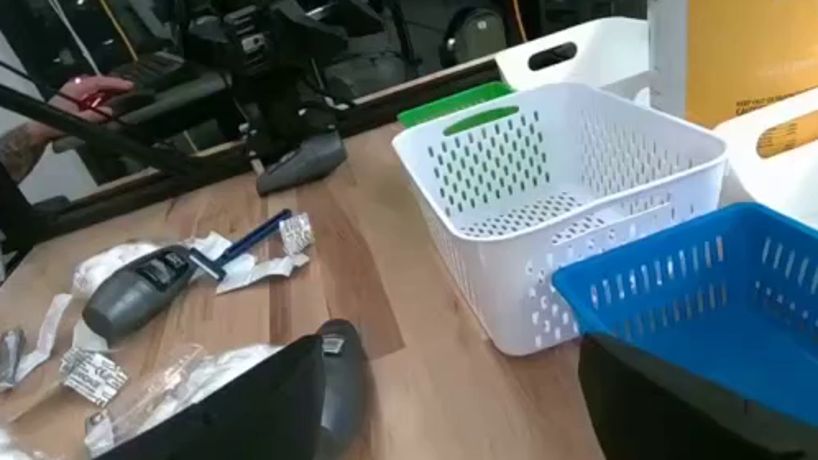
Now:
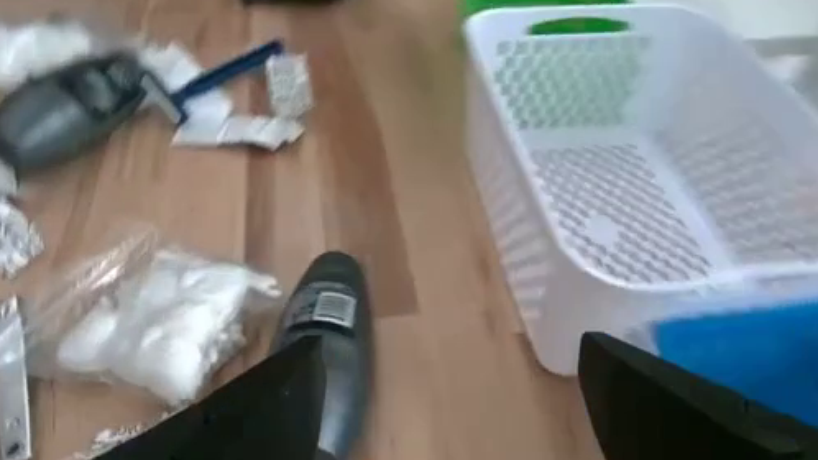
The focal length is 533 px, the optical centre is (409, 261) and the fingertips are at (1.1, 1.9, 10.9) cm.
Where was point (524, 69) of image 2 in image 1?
[454, 161]
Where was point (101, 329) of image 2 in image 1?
[164, 408]
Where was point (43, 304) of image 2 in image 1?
[126, 406]
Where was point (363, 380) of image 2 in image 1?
[359, 390]
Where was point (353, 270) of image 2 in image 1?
[348, 327]
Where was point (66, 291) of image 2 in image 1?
[142, 397]
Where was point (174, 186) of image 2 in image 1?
[218, 319]
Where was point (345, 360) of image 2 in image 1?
[339, 370]
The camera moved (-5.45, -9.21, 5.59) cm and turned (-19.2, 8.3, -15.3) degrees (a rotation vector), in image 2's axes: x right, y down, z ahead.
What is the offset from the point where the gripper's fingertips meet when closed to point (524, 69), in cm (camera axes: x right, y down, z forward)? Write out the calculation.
Match in image 1: (454, 161)
Lens distortion: small
With the camera's turn undone = (454, 161) rotated by (19.2, -8.3, 15.3) degrees = (431, -34)
Disparity in y = -34 - 69 = -103 px
Pixels from centre = -34 - 261 = -295 px
Depth = (focal length · move down - pixels from centre · move ahead) / disparity = (533 · (-9.21) - (-295) · 5.59) / (-103) = (-4908.93 - (-1649.05)) / (-103) = -3259.88 / (-103) = 31.6 cm
Right of the camera = (x - centre x) · depth / focal length = (524 - 409) · 31.6 / 533 = 6.8 cm
Down from the camera = (y - centre y) · depth / focal length = (69 - 261) · 31.6 / 533 = -11.4 cm
Offset = (right, down, depth) - fingertips = (6.8, -11.4, 31.6) - (1.1, 1.9, 10.9) = (5.7, -13.3, 20.7) cm
Would the fingertips close on that exact spot? no
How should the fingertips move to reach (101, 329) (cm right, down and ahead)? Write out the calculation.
Match in image 1: (164, 408)
Lens distortion: small
With the camera's turn undone = (164, 408) rotated by (19.2, -8.3, 15.3) degrees = (59, 147)
Disparity in y = 147 - 329 = -182 px
Pixels from centre = 147 - 261 = -114 px
Depth = (focal length · move down - pixels from centre · move ahead) / disparity = (533 · (-9.21) - (-114) · 5.59) / (-182) = (-4908.93 - (-637.26)) / (-182) = -4271.67 / (-182) = 23.5 cm
Right of the camera = (x - centre x) · depth / focal length = (101 - 409) · 23.5 / 533 = -13.6 cm
Down from the camera = (y - centre y) · depth / focal length = (329 - 261) · 23.5 / 533 = 3.0 cm
Offset = (right, down, depth) - fingertips = (-13.6, 3.0, 23.5) - (1.1, 1.9, 10.9) = (-14.7, 1.1, 12.6) cm
Would the fingertips close on that exact spot? no
